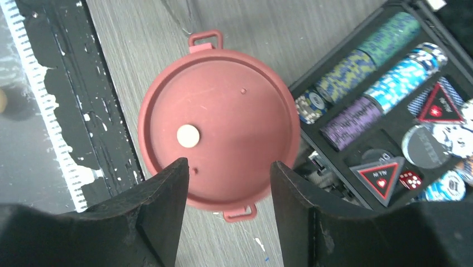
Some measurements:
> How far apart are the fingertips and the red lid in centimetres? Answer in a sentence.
Right now, the red lid is 8.1 cm from the gripper tips.
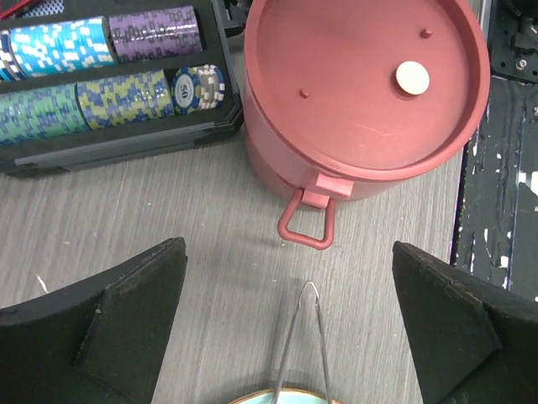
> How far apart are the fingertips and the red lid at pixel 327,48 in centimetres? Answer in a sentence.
Right now, the red lid is 12.6 cm from the gripper tips.
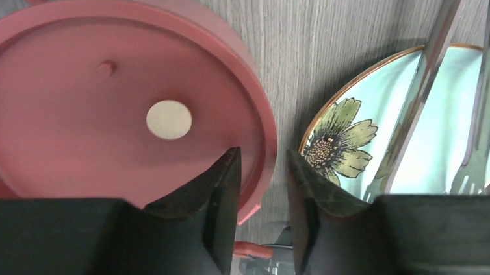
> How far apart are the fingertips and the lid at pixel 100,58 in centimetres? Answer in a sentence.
Right now, the lid at pixel 100,58 is 9.3 cm from the gripper tips.
